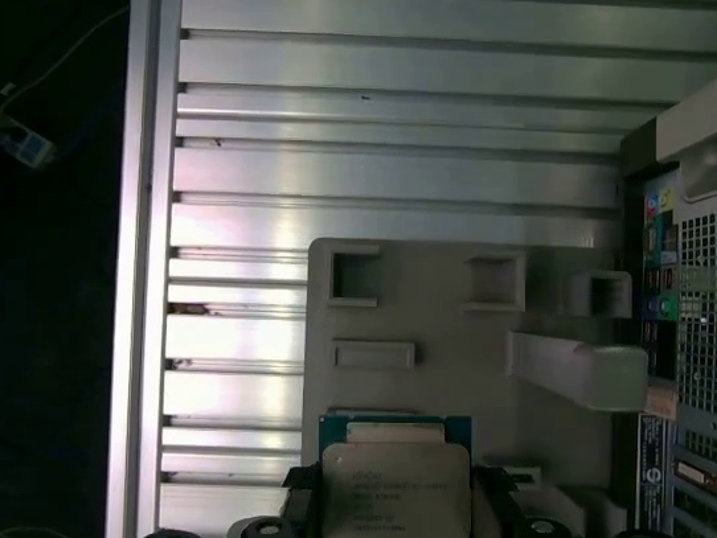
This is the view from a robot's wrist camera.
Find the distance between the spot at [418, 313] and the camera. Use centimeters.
Roughly 36.4cm.
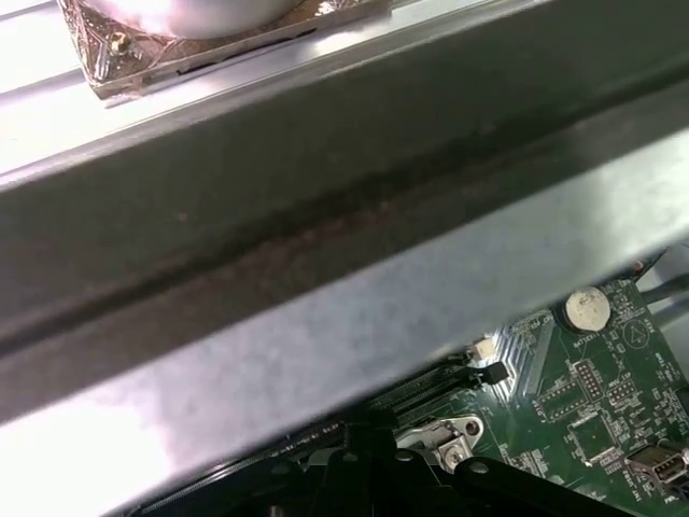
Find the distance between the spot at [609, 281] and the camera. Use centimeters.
Roughly 18.2cm.
